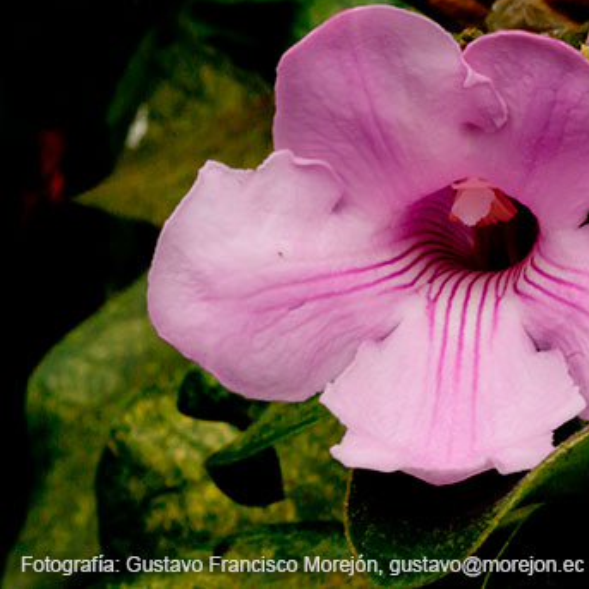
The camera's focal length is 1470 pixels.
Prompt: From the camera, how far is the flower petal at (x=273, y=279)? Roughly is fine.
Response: It's 0.12 meters away.

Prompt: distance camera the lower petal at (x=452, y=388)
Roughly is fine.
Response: Around 0.11 meters.

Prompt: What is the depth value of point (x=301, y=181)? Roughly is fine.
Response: Estimated at 0.12 meters.

